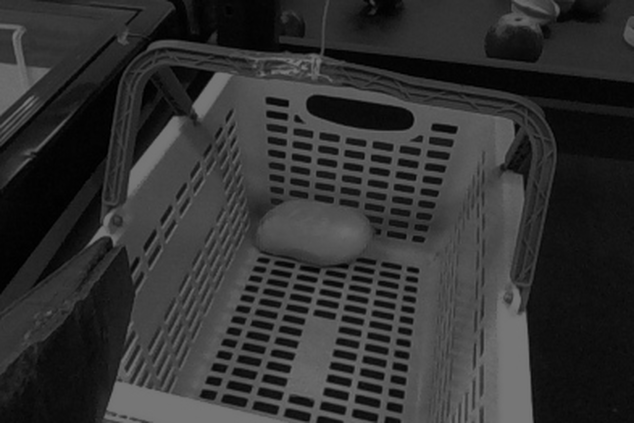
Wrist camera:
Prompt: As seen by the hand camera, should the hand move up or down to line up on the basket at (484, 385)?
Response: To face the basket at (484, 385) head-on, the arm should shift in its camera frame down.

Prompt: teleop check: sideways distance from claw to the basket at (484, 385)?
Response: The lateral move that lines the hand up with the basket at (484, 385) is 8.4 cm right.

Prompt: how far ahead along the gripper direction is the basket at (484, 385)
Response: Moving straight along its axis, the tool tip reaches the level of the basket at (484, 385) after 17.0 cm.

